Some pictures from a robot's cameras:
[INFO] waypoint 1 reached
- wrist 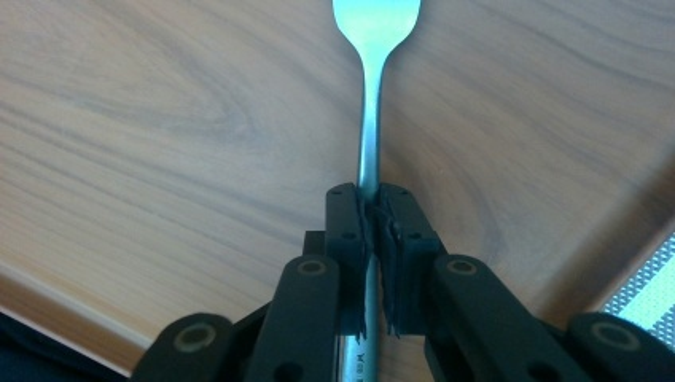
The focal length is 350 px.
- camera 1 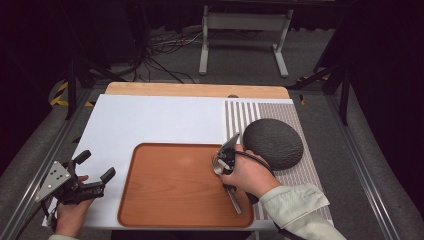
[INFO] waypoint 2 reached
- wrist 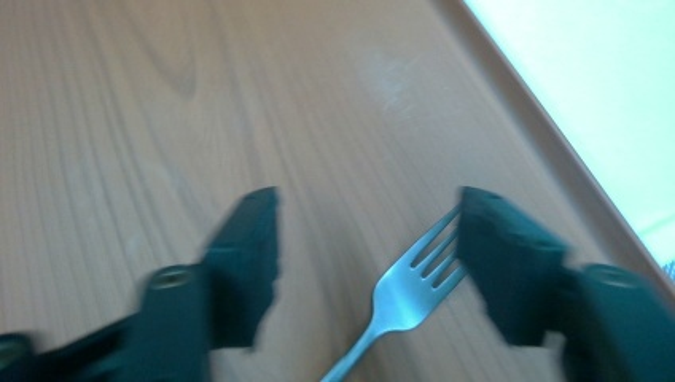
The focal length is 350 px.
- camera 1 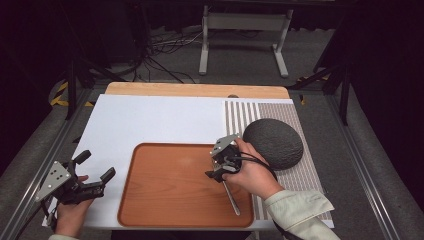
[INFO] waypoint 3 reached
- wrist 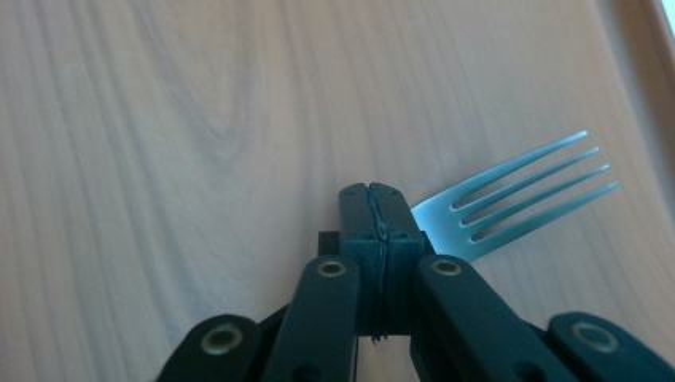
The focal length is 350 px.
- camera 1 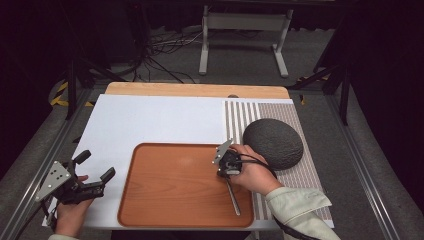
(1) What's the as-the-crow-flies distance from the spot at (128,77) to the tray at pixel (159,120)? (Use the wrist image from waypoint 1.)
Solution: around 1.8 cm
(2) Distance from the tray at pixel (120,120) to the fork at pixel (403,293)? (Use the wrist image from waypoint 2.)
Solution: around 15.9 cm
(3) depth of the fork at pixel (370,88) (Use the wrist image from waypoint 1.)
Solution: around 9.7 cm
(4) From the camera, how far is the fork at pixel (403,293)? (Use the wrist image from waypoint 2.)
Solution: around 14.6 cm
